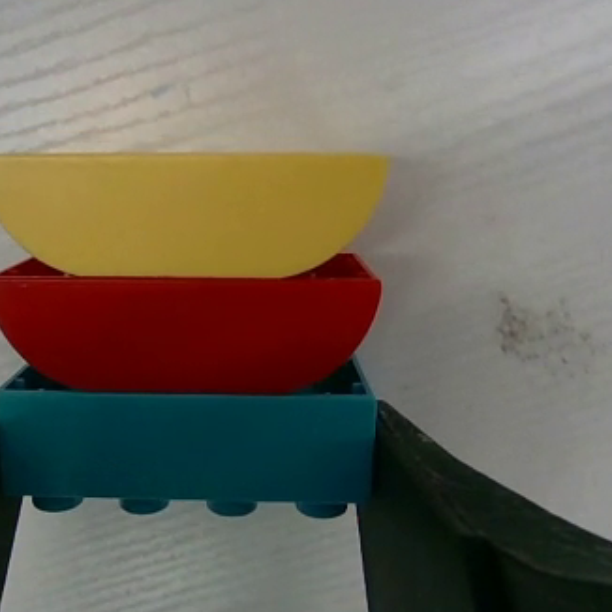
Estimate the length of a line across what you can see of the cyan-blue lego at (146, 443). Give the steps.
True size: about 6.1 cm
Edge pixels: (1, 447), (375, 438)
Apparent size = sqrt((375 - 1)^2 + (447 - 438)^2) = 374 px
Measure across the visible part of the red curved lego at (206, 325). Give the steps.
True size: about 5.8 cm
Edge pixels: (1, 329), (371, 322)
Apparent size = sqrt((371 - 1)^2 + (329 - 322)^2) = 370 px
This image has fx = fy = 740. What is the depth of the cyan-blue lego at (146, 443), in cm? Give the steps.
Depth = focal length * true size / apparent size = 740 * 6.1 / 374 = 12.1 cm
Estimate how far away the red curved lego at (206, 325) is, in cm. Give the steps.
Depth = focal length * true size / apparent size = 740 * 5.8 / 370 = 11.6 cm
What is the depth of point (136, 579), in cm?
16.6
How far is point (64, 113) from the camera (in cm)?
14.4
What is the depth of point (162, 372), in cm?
11.8
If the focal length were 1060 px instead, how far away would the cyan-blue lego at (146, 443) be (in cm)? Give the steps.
Depth = focal length * true size / apparent size = 1060 * 6.1 / 374 = 17.3 cm
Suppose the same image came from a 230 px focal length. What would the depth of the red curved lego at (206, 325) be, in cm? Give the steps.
Depth = focal length * true size / apparent size = 230 * 5.8 / 370 = 3.6 cm
